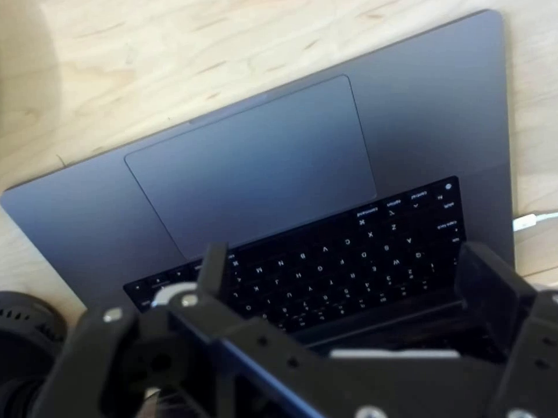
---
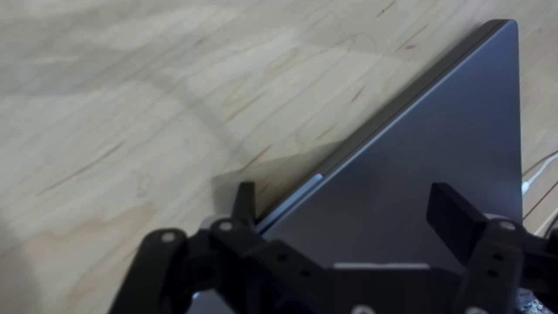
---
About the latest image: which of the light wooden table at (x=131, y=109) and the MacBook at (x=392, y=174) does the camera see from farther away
the MacBook
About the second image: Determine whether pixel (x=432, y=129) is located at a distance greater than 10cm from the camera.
yes
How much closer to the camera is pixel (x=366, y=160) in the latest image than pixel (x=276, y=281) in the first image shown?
18.2cm
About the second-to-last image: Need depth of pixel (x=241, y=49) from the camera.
approx. 27.7cm
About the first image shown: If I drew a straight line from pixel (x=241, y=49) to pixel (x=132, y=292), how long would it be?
approx. 21.5cm
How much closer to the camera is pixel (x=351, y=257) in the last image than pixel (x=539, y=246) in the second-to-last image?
18.9cm
